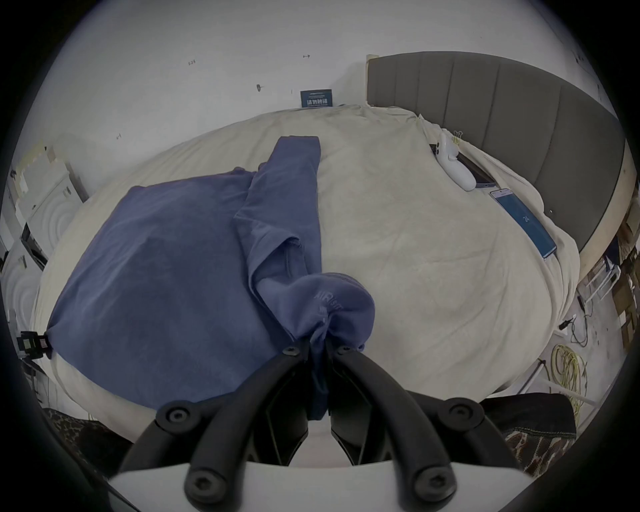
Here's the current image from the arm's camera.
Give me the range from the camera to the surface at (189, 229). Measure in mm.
195

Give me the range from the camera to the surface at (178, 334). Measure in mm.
129

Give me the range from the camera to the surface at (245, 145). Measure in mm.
405

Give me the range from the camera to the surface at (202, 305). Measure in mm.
147

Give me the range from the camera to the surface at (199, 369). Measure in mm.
116

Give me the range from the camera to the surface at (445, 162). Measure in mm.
264

